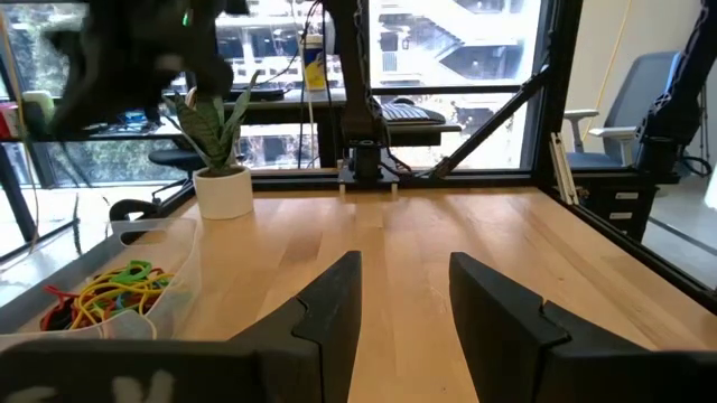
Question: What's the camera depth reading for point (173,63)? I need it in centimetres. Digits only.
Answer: 27.7

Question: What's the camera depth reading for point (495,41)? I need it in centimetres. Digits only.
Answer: 248.6

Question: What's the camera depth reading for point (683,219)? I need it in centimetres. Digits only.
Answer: 254.6

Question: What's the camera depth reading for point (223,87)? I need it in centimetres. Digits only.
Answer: 27.8

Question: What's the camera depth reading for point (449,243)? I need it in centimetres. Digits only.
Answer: 51.8

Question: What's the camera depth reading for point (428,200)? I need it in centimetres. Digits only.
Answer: 68.4

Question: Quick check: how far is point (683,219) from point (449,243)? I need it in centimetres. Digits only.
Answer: 296.4

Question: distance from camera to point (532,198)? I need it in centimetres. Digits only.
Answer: 68.5

